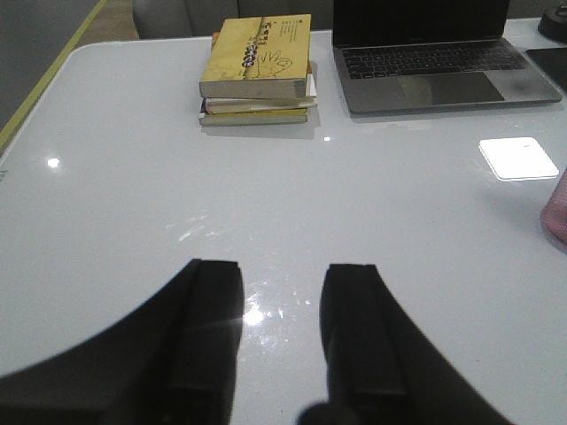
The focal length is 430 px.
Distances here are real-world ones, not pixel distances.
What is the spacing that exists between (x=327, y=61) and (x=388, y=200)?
349mm

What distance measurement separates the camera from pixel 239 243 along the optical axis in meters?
0.459

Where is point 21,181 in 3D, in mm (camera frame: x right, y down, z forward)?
(-327, -14, 546)

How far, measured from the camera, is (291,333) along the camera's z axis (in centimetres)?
38.2

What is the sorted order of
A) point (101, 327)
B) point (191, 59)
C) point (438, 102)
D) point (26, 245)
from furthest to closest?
point (191, 59), point (438, 102), point (26, 245), point (101, 327)

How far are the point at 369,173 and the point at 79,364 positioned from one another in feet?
1.599

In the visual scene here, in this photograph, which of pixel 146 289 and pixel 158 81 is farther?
pixel 158 81

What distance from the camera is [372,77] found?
686 mm

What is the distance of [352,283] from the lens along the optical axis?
0.106 meters

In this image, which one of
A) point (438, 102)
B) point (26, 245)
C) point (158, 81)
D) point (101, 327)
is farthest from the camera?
point (158, 81)

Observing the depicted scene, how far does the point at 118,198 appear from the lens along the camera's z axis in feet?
1.700

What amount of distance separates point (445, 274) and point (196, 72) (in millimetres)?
525

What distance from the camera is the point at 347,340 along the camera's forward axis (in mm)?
85

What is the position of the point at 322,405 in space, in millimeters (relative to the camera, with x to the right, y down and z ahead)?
(6, 33, 68)

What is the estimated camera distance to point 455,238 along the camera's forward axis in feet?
1.488

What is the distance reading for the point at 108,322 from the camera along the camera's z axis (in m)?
0.397

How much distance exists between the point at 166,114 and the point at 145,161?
111 mm

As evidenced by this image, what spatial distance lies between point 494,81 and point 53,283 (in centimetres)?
64.5

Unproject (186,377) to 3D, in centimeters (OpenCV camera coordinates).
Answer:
(-1.7, 3.2, 7.5)

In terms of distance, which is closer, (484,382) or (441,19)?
(484,382)

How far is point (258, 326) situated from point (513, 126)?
44.3cm

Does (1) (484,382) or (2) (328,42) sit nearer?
(1) (484,382)

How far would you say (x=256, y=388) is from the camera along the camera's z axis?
1.145ft
